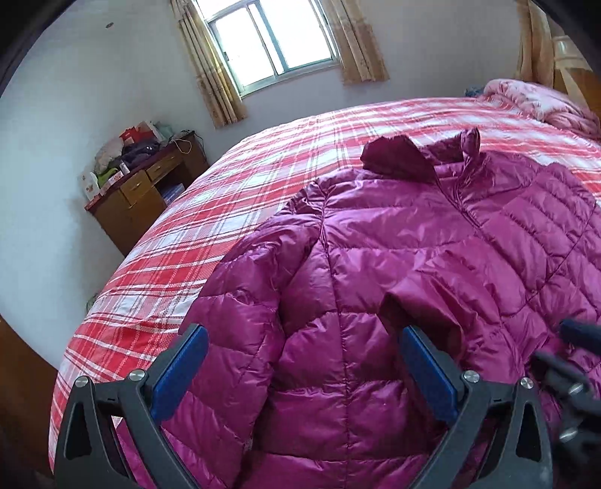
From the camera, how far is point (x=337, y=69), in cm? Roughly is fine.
144 cm
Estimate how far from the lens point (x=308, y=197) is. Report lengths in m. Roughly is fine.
0.30 m
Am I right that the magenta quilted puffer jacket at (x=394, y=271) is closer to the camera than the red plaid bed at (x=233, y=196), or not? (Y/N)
Y
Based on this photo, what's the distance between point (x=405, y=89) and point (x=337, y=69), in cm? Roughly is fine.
59 cm
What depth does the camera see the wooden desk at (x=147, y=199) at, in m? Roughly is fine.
1.40 m
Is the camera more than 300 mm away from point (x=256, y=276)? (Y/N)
N
